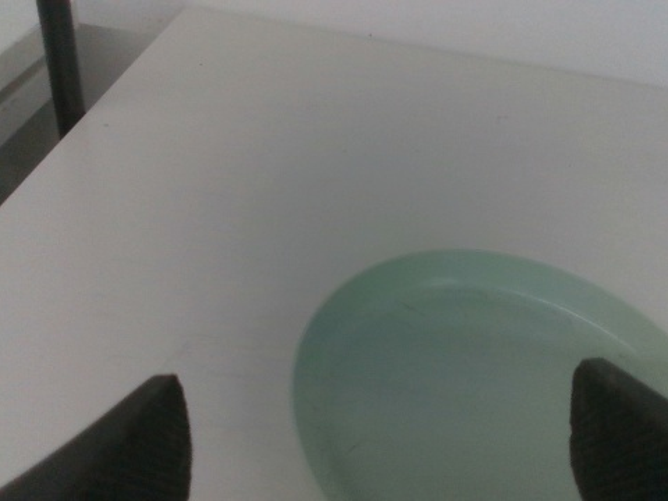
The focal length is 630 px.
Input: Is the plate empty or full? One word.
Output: Empty
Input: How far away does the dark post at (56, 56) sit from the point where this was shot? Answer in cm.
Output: 38.0
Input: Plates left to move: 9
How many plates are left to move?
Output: 9 plates
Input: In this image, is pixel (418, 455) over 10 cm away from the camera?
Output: Yep.
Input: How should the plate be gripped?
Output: Gently, by its rim
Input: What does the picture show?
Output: A pale green plate lies on a white surface between two dark gripper fingers, with a dark post at the top left.
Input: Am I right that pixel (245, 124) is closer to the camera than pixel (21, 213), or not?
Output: Nope.
